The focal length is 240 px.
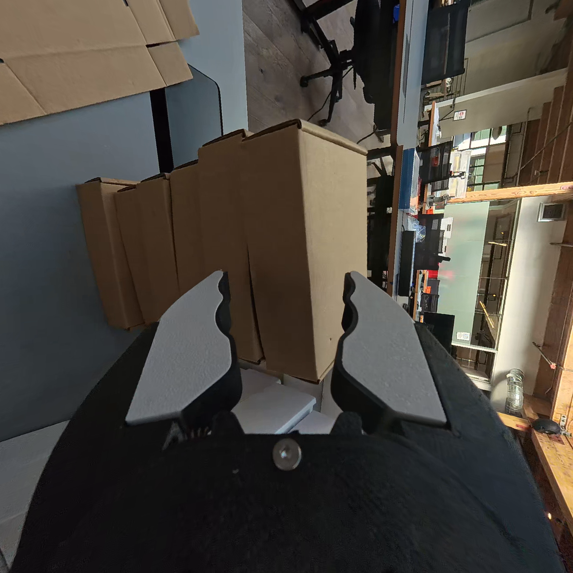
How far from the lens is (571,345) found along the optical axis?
14.469 ft

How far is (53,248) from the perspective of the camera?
0.230 meters

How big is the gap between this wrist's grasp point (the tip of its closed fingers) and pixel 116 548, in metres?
0.120

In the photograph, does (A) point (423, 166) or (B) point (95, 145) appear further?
(A) point (423, 166)

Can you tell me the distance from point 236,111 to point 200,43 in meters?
0.090

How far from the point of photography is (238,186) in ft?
0.486

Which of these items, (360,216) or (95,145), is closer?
(360,216)

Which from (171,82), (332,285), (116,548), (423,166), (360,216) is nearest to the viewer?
(116,548)

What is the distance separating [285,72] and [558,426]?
7.088m

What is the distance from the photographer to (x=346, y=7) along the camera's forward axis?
2.341 meters

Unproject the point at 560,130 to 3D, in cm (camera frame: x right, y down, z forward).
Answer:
(567.7, -322.3, 497.8)

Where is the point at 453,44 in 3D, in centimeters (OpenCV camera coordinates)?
(119.6, -173.8, 172.5)

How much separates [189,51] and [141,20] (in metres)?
0.066

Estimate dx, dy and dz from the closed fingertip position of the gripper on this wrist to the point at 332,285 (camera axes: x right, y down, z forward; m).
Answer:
(0.029, 0.007, 0.012)

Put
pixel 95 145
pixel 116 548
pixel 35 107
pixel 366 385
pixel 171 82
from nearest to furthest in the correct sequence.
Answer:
1. pixel 116 548
2. pixel 366 385
3. pixel 35 107
4. pixel 95 145
5. pixel 171 82

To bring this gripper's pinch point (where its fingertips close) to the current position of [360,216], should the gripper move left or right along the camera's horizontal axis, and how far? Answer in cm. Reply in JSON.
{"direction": "right", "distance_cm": 5.5}

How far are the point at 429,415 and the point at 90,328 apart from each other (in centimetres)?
32.0

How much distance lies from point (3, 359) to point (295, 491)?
0.984ft

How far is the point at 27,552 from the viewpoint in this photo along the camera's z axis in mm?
41

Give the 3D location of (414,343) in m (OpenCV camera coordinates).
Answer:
(0.043, 0.019, 0.081)

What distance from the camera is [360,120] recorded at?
302.1 cm

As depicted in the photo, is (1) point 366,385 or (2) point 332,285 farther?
(2) point 332,285

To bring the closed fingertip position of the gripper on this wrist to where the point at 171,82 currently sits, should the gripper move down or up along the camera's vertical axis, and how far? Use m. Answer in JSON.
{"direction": "up", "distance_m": 0.252}

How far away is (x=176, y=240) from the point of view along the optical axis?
0.195 metres

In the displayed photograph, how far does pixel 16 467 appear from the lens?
0.598 feet

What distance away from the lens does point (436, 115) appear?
3138mm

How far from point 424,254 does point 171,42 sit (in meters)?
2.086
